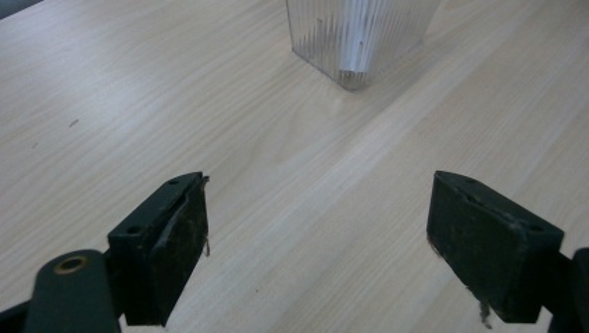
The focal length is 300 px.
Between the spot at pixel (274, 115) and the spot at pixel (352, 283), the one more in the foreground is the spot at pixel (352, 283).
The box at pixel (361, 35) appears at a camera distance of 20.3 cm.
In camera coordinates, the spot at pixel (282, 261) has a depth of 18.8 cm.
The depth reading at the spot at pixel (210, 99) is 25.8 cm.
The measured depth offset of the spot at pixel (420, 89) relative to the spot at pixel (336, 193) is 4.4 cm.
